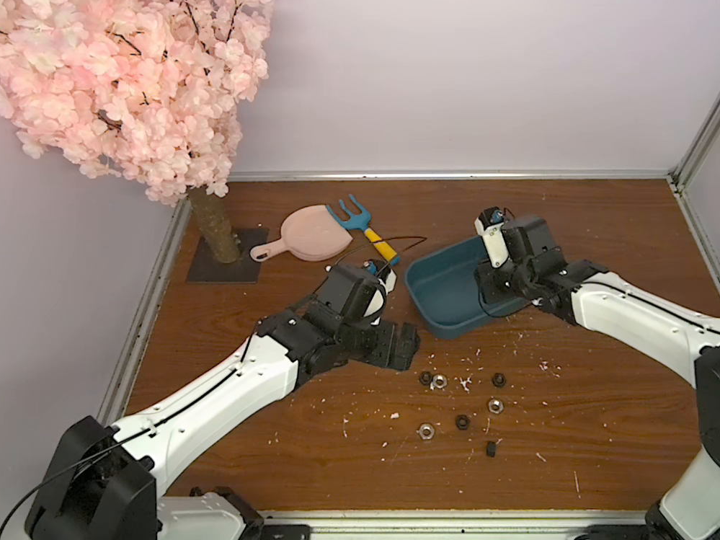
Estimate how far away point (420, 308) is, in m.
0.935
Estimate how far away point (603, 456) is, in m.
0.832
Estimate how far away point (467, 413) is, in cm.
88.0
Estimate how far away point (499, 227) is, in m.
0.733
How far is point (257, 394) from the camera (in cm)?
53.1
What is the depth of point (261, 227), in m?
1.155
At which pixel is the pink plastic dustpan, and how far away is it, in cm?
(309, 233), 113.5 cm
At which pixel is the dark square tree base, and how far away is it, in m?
(246, 268), 1.073 m
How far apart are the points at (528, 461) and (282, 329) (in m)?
0.487
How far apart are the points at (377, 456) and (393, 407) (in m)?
0.082
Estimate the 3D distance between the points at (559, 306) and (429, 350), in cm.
35.5
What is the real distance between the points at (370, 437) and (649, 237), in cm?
72.1
